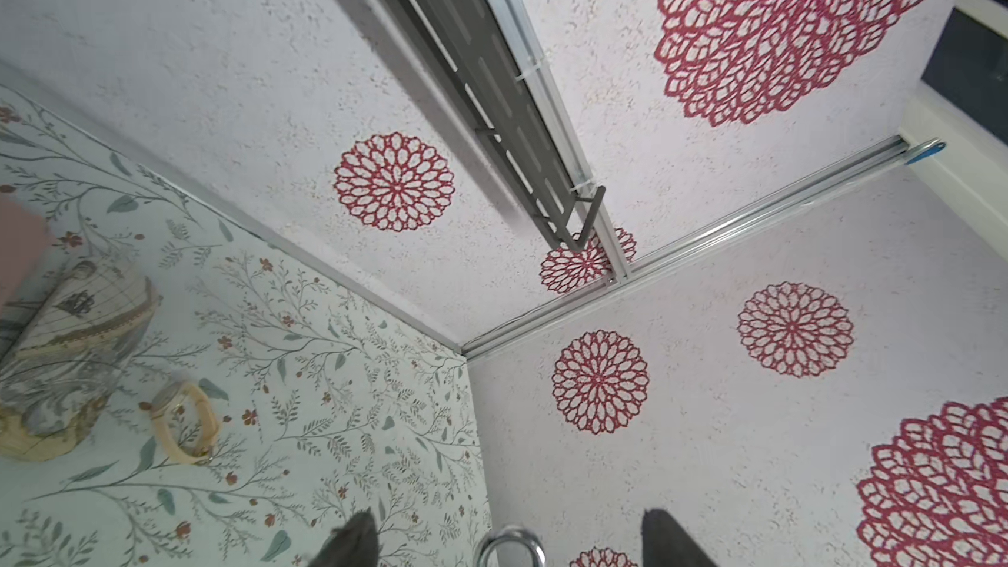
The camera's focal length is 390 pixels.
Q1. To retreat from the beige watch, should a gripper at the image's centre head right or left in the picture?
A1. Right.

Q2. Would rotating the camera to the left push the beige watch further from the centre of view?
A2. No.

